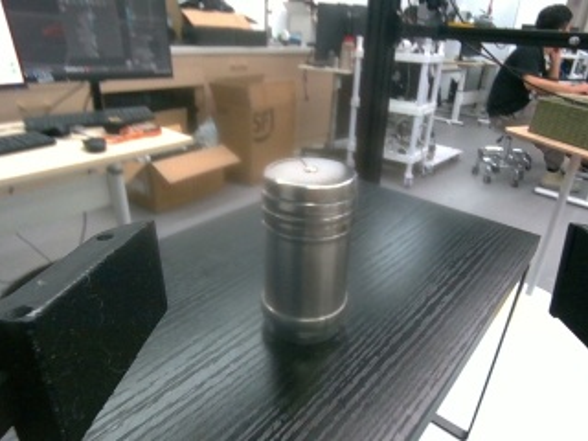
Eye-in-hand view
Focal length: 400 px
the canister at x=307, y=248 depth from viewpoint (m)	0.16
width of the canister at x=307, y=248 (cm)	4
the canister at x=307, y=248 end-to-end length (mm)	83
